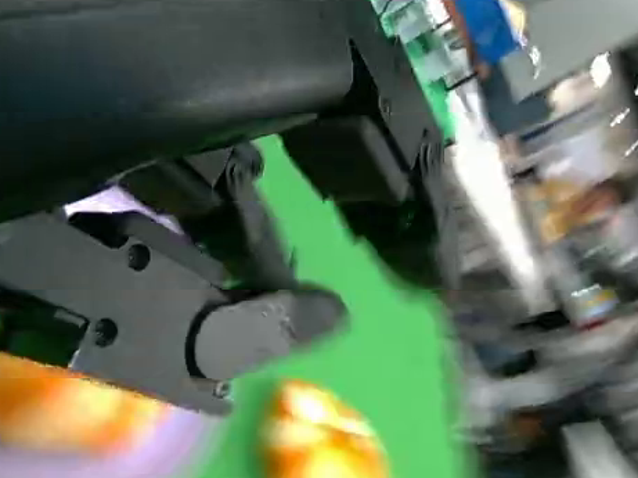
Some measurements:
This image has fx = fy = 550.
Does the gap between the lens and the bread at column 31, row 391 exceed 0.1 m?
yes
